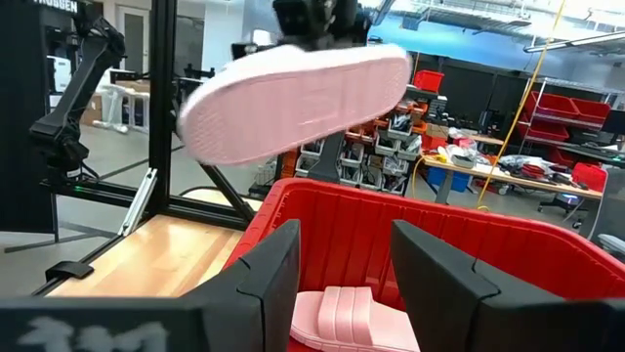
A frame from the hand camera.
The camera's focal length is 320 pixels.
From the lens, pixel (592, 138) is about 151 in away.
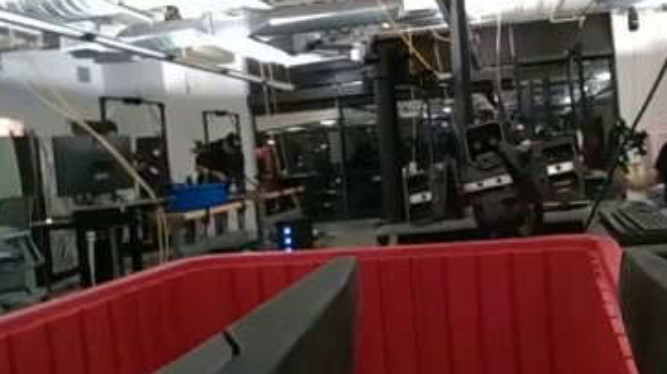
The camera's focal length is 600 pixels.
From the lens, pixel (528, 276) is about 22 in away.
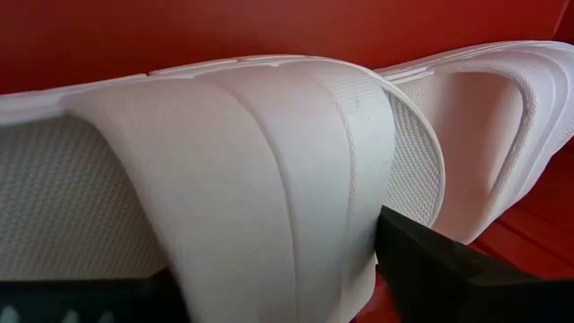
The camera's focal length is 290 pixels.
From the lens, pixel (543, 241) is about 6 in away.
